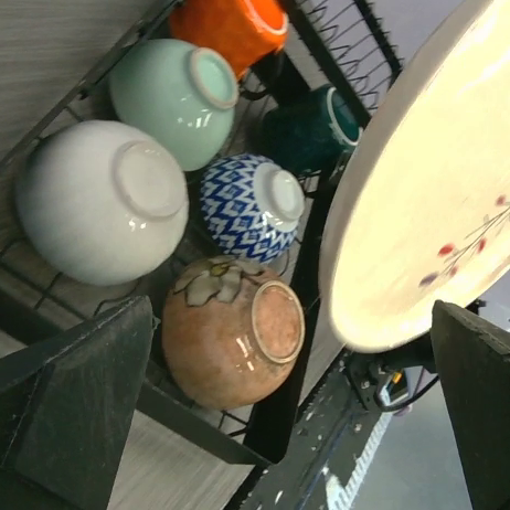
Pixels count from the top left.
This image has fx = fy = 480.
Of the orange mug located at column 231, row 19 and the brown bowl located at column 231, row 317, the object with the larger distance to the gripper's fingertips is the orange mug.
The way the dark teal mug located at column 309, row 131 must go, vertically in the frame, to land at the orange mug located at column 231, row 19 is up.
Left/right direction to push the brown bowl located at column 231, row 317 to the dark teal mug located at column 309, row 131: right.
